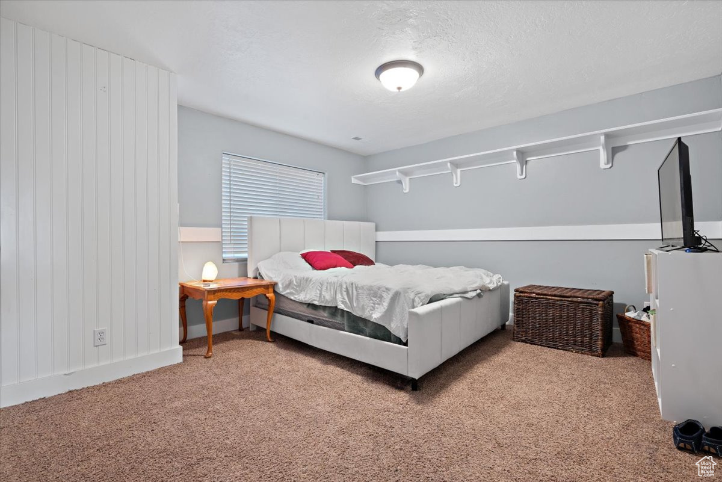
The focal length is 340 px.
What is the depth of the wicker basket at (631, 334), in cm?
267.6
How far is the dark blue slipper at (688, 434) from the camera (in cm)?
151.4
